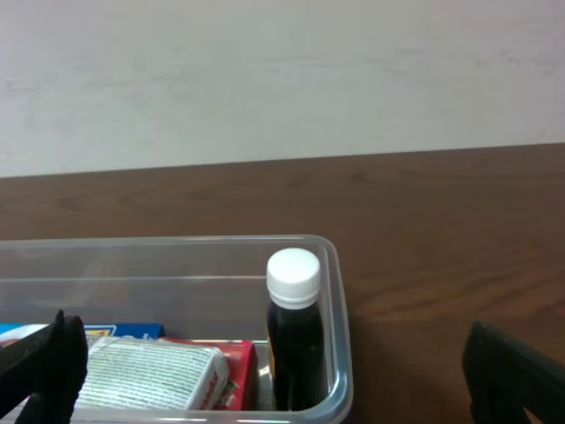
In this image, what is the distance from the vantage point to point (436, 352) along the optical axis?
285 millimetres

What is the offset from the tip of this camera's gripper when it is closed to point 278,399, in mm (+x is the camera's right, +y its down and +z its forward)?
(0, 79, 134)

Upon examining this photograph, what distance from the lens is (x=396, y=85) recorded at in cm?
54.6

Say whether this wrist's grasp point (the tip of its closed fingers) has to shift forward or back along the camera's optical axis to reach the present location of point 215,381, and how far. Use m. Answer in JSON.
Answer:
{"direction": "forward", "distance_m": 0.120}

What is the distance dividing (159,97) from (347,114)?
0.278 meters

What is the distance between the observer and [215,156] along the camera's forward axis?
0.597 meters

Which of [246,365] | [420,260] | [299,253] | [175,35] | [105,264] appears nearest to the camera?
[299,253]

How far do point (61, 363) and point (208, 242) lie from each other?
178 millimetres

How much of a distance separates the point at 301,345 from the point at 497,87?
0.523 metres

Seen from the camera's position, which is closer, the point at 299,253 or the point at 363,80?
the point at 299,253

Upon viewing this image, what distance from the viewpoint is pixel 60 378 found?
0.275 ft

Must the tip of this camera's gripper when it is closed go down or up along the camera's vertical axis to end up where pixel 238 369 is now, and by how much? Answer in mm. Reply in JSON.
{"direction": "down", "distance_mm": 65}

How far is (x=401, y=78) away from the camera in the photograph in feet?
1.771

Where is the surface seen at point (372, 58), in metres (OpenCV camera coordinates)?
(0.124, -0.211, 0.525)

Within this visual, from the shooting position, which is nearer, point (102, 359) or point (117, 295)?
point (102, 359)

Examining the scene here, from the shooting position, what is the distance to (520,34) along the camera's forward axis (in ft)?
1.696

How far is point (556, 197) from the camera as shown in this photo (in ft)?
1.524

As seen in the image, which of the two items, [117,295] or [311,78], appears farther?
[311,78]

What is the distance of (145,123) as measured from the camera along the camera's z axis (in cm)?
57.4

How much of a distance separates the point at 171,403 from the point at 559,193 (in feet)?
1.648

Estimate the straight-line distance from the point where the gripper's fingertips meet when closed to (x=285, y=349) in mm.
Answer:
118

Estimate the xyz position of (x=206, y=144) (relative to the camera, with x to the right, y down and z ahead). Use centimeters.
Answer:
(-11.7, -10.4, 58.7)

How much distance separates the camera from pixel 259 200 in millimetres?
496

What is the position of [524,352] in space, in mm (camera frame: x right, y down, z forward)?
(48, 28, 76)

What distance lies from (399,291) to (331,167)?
26.9 cm

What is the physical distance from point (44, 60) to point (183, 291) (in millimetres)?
461

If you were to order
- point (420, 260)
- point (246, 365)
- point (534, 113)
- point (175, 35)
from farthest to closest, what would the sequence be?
point (534, 113), point (175, 35), point (420, 260), point (246, 365)
